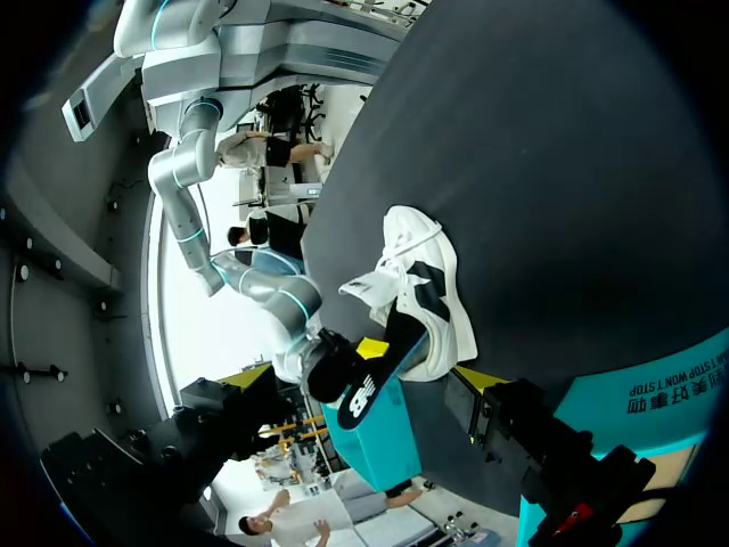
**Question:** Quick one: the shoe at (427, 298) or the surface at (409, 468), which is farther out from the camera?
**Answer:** the surface at (409, 468)

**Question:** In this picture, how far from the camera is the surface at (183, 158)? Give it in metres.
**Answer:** 0.407 m

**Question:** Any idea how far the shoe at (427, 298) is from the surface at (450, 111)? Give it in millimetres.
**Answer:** 295 mm

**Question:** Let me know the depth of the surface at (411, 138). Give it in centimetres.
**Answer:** 38.3 cm

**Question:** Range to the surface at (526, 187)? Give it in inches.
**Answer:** 8.8 in

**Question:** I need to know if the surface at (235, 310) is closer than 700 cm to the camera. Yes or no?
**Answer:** yes

